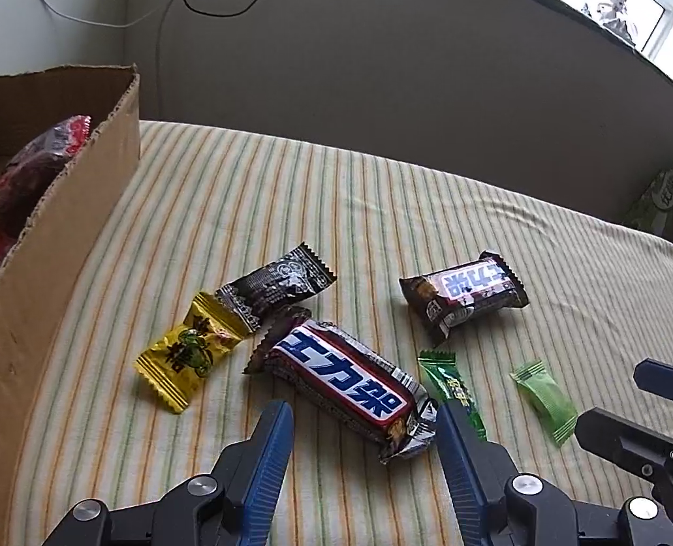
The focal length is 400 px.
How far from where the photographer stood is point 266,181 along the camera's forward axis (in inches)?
9.57

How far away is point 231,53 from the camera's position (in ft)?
1.82

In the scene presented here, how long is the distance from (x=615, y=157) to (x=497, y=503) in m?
0.87

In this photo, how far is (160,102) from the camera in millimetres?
603

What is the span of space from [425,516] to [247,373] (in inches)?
3.58

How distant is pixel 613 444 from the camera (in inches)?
4.62

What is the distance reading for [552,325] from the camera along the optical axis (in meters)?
0.22

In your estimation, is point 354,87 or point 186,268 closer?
point 186,268

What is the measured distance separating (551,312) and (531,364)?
0.05m

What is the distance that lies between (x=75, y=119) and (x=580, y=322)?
0.33m

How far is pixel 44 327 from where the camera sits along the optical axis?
13.1 centimetres

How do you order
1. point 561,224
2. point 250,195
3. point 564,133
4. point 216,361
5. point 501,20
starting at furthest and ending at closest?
point 564,133
point 501,20
point 561,224
point 250,195
point 216,361

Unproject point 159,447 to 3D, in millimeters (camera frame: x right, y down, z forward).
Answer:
(-67, 63, 128)

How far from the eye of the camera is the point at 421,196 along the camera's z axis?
272 mm

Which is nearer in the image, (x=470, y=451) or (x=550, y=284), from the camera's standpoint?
(x=470, y=451)

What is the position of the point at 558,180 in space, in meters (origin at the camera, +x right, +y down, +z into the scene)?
(0.454, -0.201, 0.728)

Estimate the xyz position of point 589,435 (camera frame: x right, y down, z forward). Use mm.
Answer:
(101, 64, 129)

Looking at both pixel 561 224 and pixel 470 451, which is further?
pixel 561 224

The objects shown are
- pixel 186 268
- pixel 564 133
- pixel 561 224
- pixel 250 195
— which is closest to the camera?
pixel 186 268

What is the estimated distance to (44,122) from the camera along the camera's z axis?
0.661 feet

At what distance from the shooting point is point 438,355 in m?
0.18

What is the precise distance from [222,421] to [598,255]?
31.4 centimetres

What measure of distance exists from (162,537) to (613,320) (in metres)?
0.30
